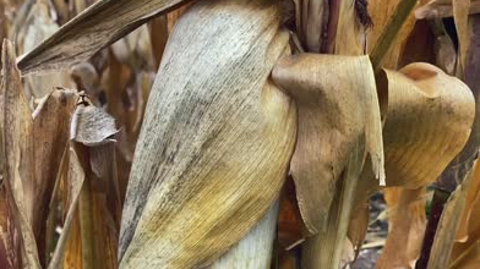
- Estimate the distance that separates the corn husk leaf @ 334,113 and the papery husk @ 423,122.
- 47 mm
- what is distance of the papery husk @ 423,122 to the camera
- 525 mm
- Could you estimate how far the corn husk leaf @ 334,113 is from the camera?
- 507 mm
